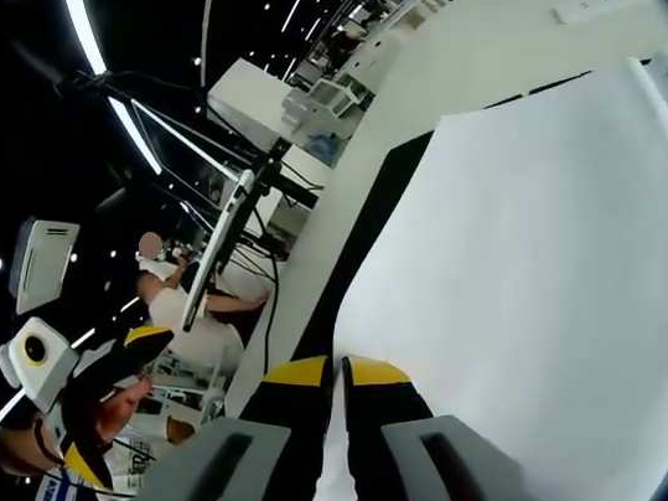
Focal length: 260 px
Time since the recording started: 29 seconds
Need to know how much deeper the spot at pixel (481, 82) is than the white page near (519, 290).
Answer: 97 mm
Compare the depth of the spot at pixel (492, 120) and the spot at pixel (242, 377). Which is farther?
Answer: the spot at pixel (242, 377)
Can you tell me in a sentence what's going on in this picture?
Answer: A gripper with yellow-tipped jaws is at the edge of a large white sheet on a pale table, with a busy workspace and a seated person in the background.
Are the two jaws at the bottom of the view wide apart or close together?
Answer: Close together
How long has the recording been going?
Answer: 29 seconds
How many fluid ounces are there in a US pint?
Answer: There are 16 US fluid ounces in a US pint.
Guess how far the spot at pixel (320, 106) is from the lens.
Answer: 3005 mm
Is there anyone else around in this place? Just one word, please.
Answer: Yes
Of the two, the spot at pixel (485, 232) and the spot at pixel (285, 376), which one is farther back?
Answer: the spot at pixel (485, 232)
